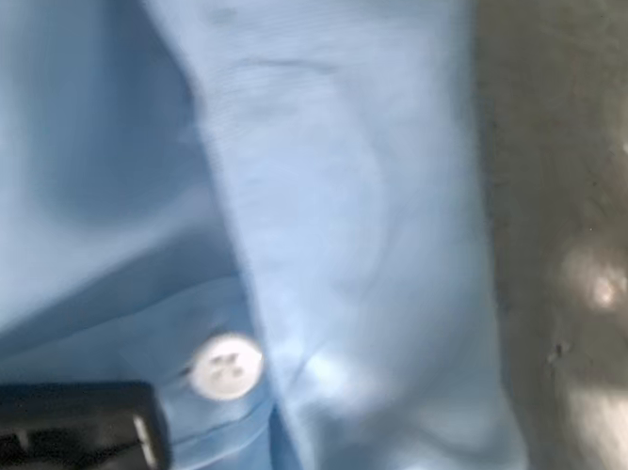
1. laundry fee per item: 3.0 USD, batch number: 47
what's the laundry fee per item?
The laundry fee is 3.0 USD per item.
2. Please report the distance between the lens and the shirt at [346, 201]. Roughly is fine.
Looks like 9 centimetres.
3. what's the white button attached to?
The white button is on the light blue fabric.
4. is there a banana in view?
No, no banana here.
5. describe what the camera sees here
A blurry close-up of light blue fabric, likely a shirt, with a white button, lying on a shiny grayish-brown surface, with a black gripper part at the lower left.
